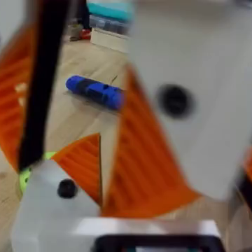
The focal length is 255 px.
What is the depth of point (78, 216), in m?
0.09
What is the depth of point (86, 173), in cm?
11.5
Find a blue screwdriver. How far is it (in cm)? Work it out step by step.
Location: (95, 92)
Endpoints: (91, 101), (97, 81)
Size in the image = sqrt((97 - 91)^2 + (101 - 81)^2) = 21 px
Real size: about 4.4 cm
Depth = focal length * real size / size in the image = 255 * 4.4 / 21 = 53.4 cm
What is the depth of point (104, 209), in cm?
10.0
